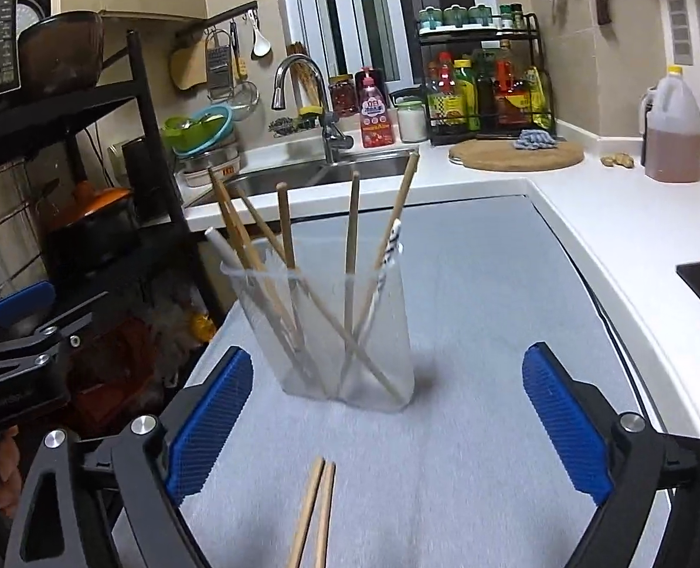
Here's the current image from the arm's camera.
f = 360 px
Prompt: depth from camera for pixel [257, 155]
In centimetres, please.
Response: Estimated at 130.7 centimetres.

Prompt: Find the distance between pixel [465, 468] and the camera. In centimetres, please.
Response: About 24.9 centimetres from the camera.

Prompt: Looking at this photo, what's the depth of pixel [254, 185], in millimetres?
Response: It's 1220 millimetres away.

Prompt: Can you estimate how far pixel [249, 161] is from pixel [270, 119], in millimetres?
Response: It comes to 190 millimetres.

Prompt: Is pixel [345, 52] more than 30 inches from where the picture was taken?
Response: Yes.

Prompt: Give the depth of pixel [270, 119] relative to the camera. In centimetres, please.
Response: Estimated at 122.8 centimetres.

